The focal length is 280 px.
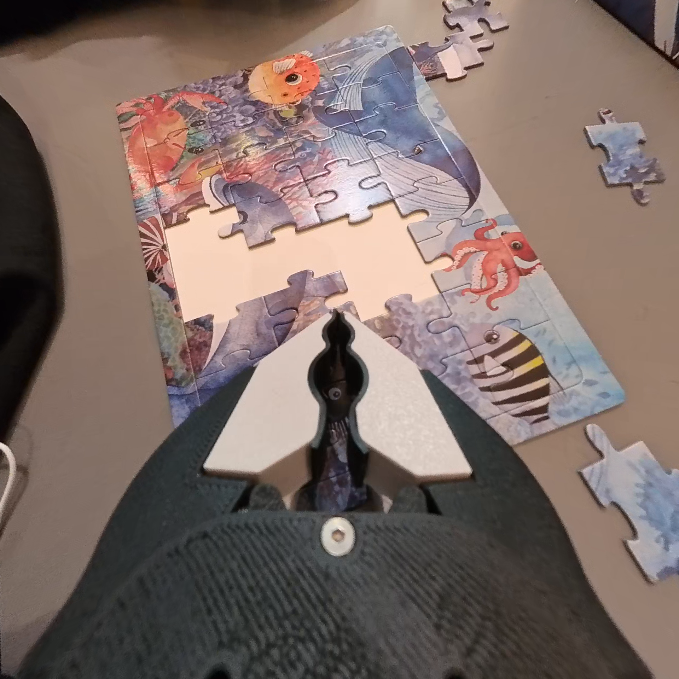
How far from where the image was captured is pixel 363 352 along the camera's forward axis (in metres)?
0.102

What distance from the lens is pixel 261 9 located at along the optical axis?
234mm

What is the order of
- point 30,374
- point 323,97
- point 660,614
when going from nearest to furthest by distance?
point 660,614 < point 30,374 < point 323,97

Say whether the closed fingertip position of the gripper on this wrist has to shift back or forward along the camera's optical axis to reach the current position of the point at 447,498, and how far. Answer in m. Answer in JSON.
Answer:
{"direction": "back", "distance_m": 0.093}

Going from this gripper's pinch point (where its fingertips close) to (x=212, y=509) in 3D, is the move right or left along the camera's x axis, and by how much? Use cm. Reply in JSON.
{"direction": "left", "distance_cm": 2.6}

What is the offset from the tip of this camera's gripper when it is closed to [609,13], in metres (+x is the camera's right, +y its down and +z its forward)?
(0.205, -0.233, 0.064)

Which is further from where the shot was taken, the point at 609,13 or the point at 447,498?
the point at 609,13

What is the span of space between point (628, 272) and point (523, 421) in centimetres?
10.6

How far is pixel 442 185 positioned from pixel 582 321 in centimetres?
11.2

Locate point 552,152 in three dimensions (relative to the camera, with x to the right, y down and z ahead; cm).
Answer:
(13.7, -12.0, 18.3)

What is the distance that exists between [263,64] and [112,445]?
0.277 meters

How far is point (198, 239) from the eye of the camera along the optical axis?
0.576ft

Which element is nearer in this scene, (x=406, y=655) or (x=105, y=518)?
(x=406, y=655)

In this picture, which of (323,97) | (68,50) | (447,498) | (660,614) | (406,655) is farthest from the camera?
(68,50)

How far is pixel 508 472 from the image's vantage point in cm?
6.4

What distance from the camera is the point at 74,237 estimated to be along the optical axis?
0.179 metres

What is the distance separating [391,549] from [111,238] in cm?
22.2

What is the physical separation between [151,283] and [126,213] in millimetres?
56

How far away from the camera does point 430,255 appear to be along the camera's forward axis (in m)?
0.165

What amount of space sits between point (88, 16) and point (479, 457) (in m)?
0.424

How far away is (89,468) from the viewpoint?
14.1 cm

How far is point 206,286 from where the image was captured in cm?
16.6

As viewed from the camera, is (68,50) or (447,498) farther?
(68,50)

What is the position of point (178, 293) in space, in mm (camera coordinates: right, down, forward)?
(-94, -27, 166)

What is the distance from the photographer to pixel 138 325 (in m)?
0.161

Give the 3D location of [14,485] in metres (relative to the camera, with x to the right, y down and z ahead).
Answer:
(-0.160, 0.072, 0.140)

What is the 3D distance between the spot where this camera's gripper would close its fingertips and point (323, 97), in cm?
16.7
